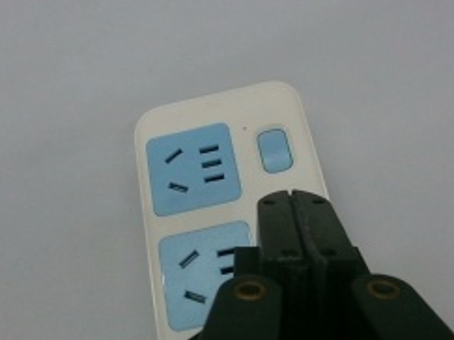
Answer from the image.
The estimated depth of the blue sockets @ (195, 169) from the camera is 16cm.
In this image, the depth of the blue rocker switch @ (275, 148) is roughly 16cm.
